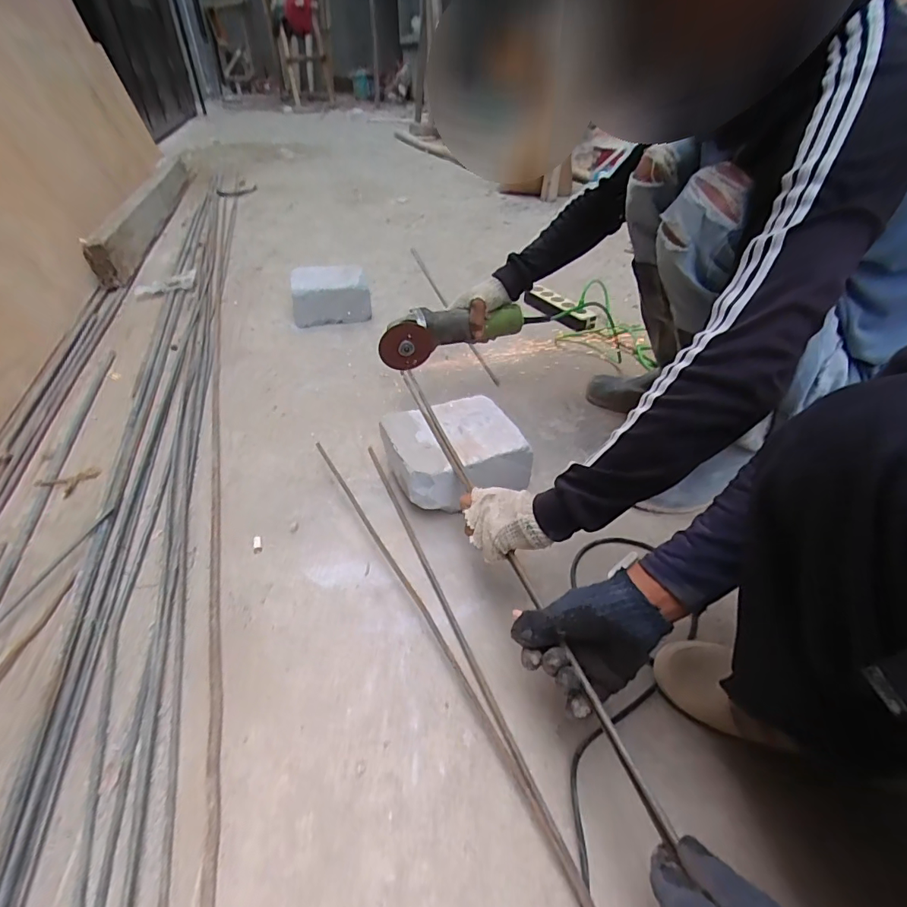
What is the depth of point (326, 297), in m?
1.243
